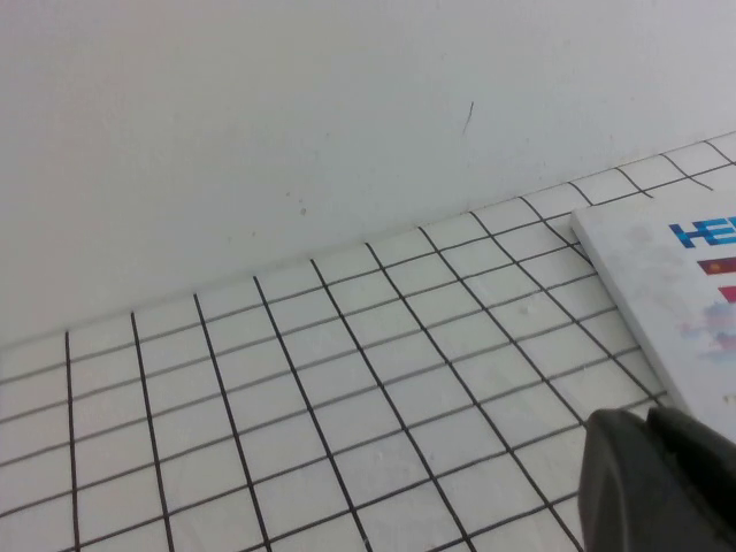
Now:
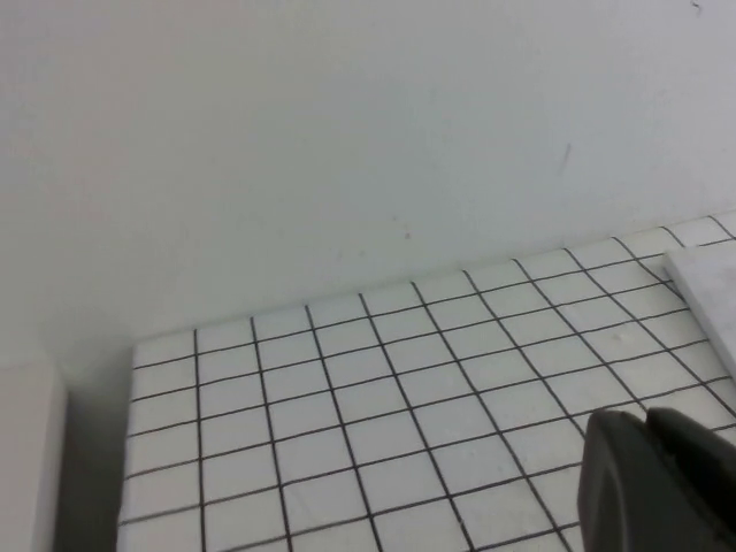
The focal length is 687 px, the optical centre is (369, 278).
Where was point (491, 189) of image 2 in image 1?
[388, 154]
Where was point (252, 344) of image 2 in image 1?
[133, 345]
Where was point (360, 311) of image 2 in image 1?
[255, 297]
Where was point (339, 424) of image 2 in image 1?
[233, 435]
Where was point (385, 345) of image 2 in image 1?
[283, 336]
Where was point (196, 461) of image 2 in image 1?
[69, 494]
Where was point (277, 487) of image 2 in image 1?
[162, 517]
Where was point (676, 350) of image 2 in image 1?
[585, 321]
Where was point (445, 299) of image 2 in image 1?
[347, 278]
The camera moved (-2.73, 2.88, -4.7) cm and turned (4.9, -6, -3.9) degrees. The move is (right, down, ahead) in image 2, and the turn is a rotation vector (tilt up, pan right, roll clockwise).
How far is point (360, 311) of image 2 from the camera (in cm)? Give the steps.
In image 1: (255, 297)
Lens distortion: small
With the camera's turn undone = (255, 297) rotated by (-4.9, 6, 3.9) degrees = (324, 350)
Shift in y = 350 - 311 = 39 px
Pixels from centre = 350 - 278 = 72 px
Depth = (focal length × move down - pixels from centre × move ahead) / shift = (687 × 2.88 - 72 × (-4.7)) / 39 = (1978.56 - (-338.4)) / 39 = 2316.96 / 39 = 59.4 cm
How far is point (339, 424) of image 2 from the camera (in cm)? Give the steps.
In image 1: (233, 435)
Lens distortion: small
With the camera's turn undone = (233, 435) rotated by (-4.9, 6, 3.9) degrees = (292, 488)
Shift in y = 488 - 424 = 64 px
Pixels from centre = 488 - 278 = 210 px
Depth = (focal length × move down - pixels from centre × move ahead) / shift = (687 × 2.88 - 210 × (-4.7)) / 64 = (1978.56 - (-987)) / 64 = 2965.56 / 64 = 46.3 cm
